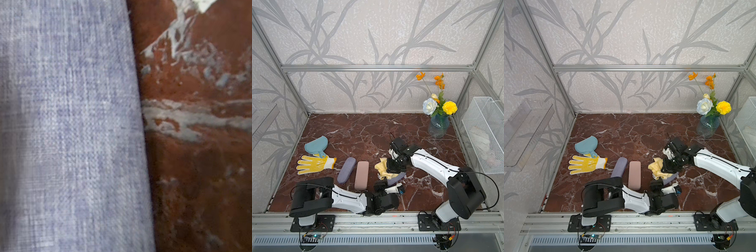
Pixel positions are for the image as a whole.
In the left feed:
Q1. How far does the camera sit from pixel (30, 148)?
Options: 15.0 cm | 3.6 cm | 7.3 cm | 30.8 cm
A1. 7.3 cm

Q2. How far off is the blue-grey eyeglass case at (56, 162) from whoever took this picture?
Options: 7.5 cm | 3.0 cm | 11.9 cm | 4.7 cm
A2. 7.5 cm

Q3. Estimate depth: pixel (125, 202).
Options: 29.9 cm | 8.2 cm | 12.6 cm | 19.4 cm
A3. 8.2 cm

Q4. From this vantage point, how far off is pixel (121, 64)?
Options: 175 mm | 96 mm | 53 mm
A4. 96 mm

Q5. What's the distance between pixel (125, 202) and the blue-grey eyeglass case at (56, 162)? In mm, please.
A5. 22 mm

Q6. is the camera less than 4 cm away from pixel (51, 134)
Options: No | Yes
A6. No

